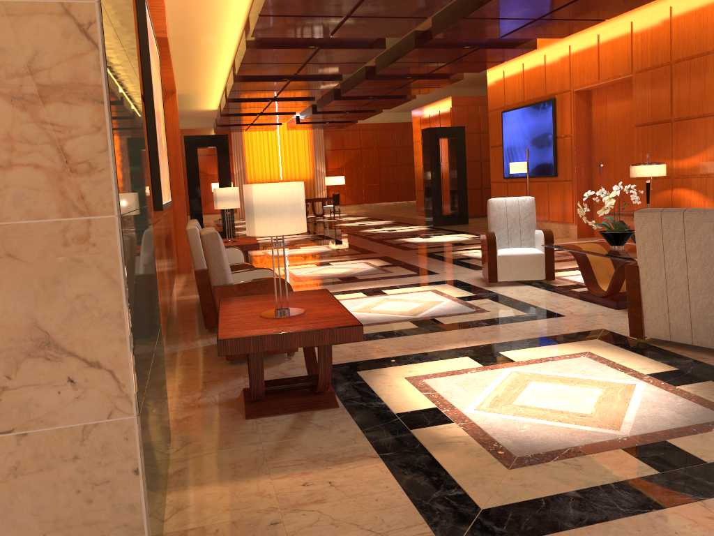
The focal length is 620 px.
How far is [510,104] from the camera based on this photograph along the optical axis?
13.1m

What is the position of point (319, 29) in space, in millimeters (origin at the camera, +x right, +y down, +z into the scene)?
(-495, -2832, 8199)

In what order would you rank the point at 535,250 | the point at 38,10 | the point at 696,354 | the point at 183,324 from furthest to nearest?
the point at 535,250, the point at 183,324, the point at 696,354, the point at 38,10

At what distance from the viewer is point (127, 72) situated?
2.36m

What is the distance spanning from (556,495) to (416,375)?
1618 mm

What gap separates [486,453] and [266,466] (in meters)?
0.99

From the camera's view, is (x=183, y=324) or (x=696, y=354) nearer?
(x=696, y=354)

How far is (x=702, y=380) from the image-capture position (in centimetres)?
357

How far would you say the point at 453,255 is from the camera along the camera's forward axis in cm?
979

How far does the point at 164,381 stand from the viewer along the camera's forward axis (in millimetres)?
2998

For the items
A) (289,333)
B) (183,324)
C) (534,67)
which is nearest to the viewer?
(289,333)

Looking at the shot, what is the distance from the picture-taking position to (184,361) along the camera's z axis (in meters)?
4.59

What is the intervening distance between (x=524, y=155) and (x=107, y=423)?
38.6ft

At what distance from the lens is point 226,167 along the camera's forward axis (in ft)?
46.7

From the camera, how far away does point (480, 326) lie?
16.9ft

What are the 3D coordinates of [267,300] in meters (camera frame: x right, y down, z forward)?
(-0.57, 0.36, 3.92)

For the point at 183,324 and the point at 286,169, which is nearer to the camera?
the point at 183,324

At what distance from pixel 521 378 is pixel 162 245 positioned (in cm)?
284

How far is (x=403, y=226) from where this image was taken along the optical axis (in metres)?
16.4

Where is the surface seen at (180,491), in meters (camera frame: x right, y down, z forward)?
(-0.74, 1.04, 2.60)

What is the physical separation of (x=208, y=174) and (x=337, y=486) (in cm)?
2390

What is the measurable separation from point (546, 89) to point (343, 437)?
10.2 m

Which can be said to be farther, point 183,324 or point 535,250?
point 535,250
